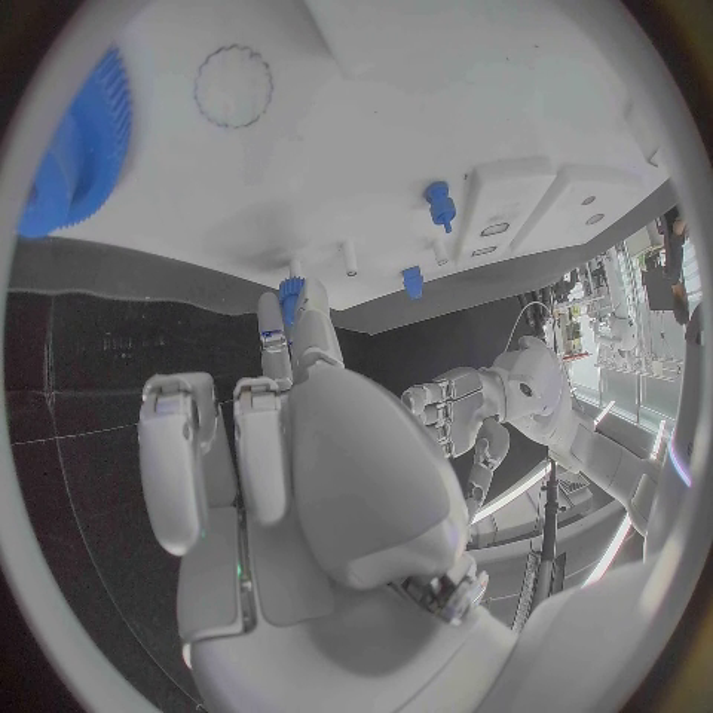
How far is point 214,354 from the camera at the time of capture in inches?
22.52

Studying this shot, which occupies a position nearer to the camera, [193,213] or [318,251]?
[193,213]

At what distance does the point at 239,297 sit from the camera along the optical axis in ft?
0.567

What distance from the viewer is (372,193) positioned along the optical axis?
0.091m

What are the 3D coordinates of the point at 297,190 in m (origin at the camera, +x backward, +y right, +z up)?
(-0.079, -0.024, 0.062)

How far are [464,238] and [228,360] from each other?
71.3cm

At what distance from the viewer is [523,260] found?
21.5cm

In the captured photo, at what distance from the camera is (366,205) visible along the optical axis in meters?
0.099

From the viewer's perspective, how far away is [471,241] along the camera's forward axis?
0.448 ft

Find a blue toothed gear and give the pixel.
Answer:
(75, 149)

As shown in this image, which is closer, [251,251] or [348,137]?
[348,137]

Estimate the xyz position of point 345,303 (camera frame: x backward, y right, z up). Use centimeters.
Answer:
(-28.3, -0.7, 6.2)

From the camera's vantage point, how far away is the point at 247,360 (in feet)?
2.277

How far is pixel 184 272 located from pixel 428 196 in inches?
6.30

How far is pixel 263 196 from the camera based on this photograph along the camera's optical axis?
7.6 centimetres

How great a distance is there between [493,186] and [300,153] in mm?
100

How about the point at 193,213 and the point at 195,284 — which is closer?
the point at 193,213

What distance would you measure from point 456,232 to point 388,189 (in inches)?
3.27
